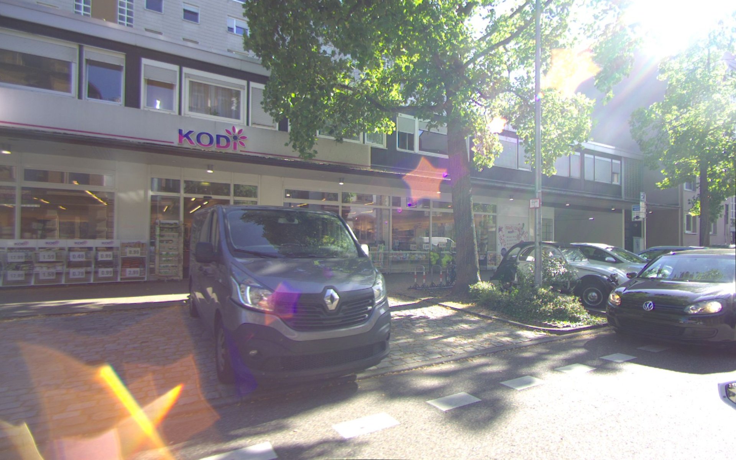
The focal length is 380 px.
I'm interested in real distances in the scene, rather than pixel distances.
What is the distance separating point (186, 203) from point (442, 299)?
2278 cm

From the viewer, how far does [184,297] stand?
8326 mm

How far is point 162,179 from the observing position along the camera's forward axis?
43.7ft

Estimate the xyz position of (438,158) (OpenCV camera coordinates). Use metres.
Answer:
(3.08, -3.23, 17.17)

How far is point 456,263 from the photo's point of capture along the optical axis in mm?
9704

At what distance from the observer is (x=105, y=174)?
429 inches

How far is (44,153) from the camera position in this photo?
1022 cm

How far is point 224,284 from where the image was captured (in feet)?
12.3

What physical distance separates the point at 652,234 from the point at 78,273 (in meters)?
31.2

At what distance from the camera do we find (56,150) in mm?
10093

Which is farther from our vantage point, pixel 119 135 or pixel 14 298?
pixel 119 135

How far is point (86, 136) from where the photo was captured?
29.2ft

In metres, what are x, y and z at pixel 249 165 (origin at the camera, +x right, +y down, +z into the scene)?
(-3.80, -2.03, 11.83)

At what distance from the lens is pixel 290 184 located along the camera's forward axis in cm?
1365

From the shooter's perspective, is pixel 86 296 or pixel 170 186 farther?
pixel 170 186

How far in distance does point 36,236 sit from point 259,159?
604 cm

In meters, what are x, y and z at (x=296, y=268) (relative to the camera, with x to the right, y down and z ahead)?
(-0.80, 0.37, 4.07)

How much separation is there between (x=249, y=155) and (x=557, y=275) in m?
8.54

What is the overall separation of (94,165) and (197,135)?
10.8 ft

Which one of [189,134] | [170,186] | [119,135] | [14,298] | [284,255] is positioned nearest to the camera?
[284,255]

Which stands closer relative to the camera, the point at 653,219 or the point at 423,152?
the point at 423,152

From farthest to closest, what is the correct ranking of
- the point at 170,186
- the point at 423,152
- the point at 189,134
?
1. the point at 423,152
2. the point at 170,186
3. the point at 189,134

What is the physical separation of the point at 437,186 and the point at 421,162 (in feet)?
4.85
